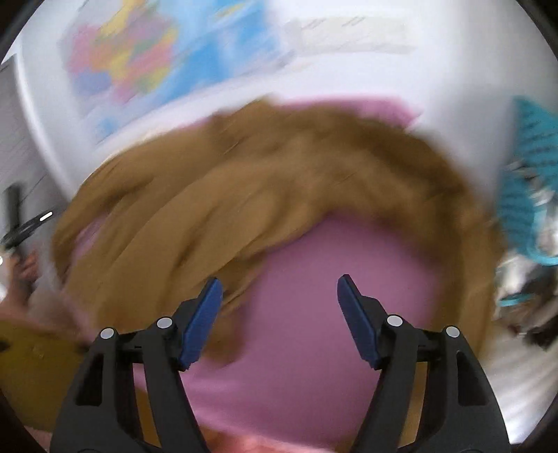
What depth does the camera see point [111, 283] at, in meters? 0.235
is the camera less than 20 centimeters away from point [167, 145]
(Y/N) N
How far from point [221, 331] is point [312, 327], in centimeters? 9.3
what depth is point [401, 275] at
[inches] 7.8
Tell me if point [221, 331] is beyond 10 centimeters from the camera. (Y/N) Y
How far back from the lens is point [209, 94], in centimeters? 47.1
